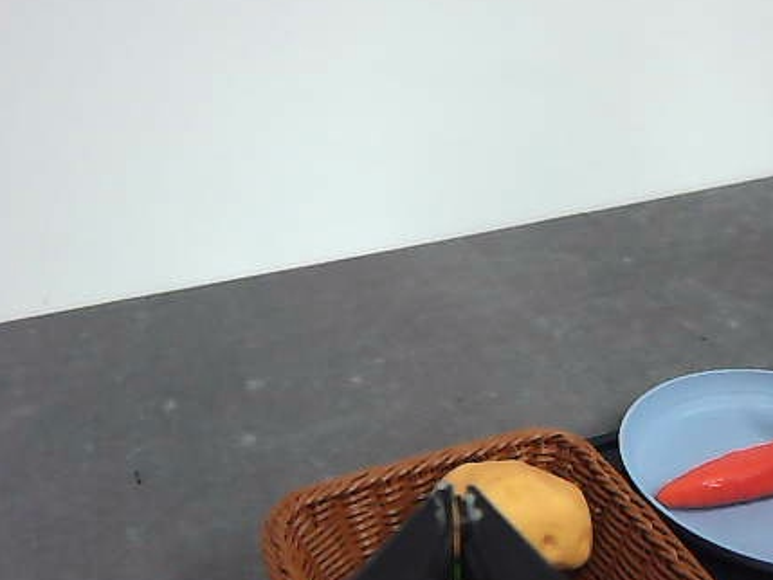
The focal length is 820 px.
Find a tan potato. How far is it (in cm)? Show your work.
Location: (545, 508)
Opposite edges: (481, 463), (589, 544)
Apparent span = √((589 - 481)² + (544 - 463)²) = 135 px
Actual span ≈ 7.2 cm
Depth = focal length · actual span / apparent span = 820 · 7.2 / 135 = 43.7 cm
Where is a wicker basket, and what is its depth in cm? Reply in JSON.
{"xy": [321, 532], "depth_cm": 45.3}
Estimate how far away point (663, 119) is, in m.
0.923
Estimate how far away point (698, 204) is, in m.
0.945
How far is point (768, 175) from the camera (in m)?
1.021
